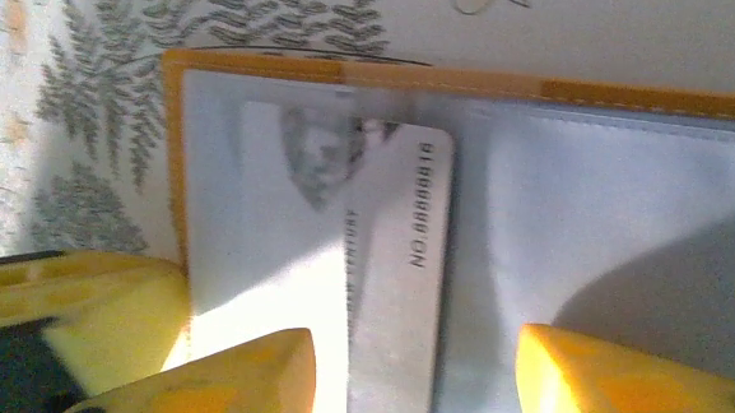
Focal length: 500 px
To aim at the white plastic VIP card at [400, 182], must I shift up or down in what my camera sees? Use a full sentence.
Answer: To point straight at the white plastic VIP card at [400, 182], the robot's hand shifts in its camera picture up.
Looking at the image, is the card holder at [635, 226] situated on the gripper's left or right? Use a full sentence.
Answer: With respect to the fingers, the card holder at [635, 226] is located on the right.
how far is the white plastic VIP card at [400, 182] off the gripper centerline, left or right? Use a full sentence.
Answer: Relative to the jaws, the side-to-side position of the white plastic VIP card at [400, 182] is 3 mm to the left.
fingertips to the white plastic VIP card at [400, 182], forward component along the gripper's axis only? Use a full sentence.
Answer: Moving straight along its axis, the tool tip reaches the level of the white plastic VIP card at [400, 182] after 21 mm.
